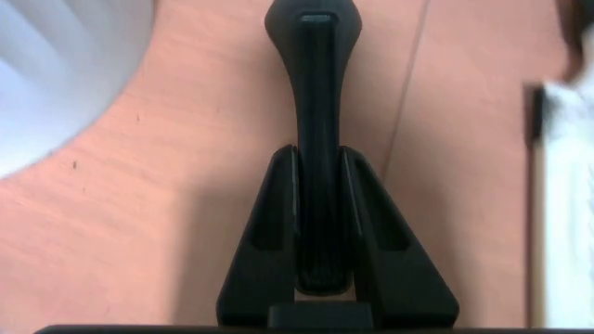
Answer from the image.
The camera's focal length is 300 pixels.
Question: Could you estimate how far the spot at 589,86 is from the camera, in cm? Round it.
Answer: Around 14 centimeters

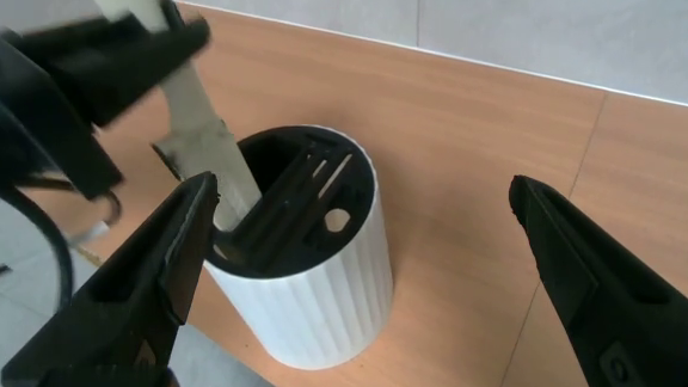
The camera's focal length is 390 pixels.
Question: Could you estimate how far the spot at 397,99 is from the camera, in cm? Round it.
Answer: Around 69 centimeters

